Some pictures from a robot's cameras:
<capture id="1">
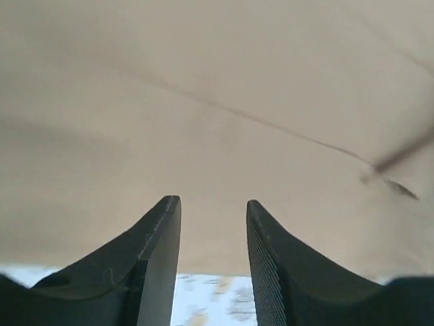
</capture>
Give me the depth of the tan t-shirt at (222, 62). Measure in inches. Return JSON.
{"result_in": 9.8}
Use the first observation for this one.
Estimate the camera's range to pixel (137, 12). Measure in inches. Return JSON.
{"result_in": 8.3}
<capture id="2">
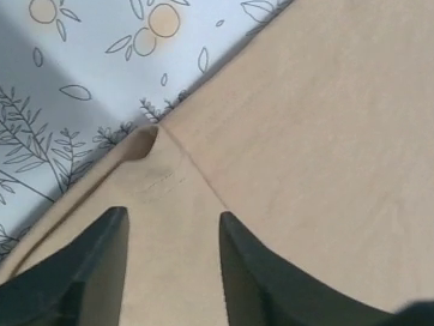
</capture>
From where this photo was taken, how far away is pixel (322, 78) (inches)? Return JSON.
{"result_in": 8.8}
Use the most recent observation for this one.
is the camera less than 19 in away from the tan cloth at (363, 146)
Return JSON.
{"result": true}
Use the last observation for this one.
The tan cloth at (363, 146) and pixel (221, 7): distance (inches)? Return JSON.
{"result_in": 5.4}
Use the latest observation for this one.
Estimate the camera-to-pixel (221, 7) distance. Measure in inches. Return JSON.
{"result_in": 6.8}
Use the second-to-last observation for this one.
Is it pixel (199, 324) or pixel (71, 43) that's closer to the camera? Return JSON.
{"result": "pixel (71, 43)"}
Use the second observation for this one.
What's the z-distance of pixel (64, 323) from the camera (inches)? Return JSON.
{"result_in": 2.7}
